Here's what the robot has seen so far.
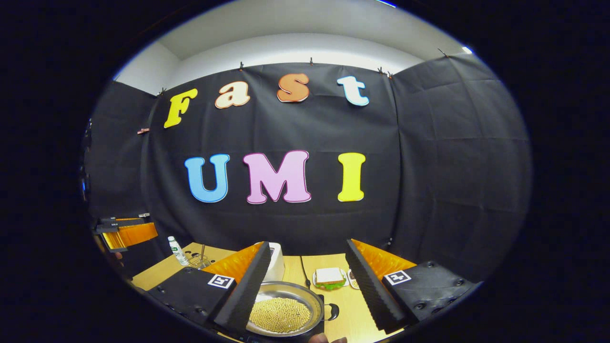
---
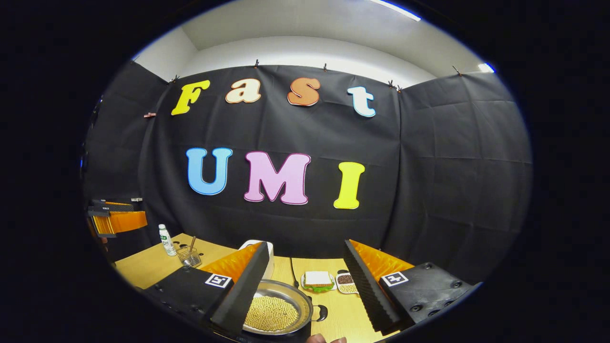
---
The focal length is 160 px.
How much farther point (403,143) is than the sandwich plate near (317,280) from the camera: 52.0 cm.
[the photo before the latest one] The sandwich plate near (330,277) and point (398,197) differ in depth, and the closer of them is the sandwich plate near (330,277).
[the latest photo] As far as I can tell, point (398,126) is 100.9 cm from the camera.
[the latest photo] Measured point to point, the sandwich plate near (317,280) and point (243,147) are 85.3 cm apart.
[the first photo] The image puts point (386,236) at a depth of 94.7 cm.
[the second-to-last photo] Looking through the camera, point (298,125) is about 86.4 cm away.
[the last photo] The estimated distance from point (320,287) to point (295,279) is 12.1 cm.
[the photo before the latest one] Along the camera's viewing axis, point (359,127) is 90.8 cm out.
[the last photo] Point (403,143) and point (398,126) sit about 16.6 cm from each other.
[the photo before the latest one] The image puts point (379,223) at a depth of 93.3 cm.
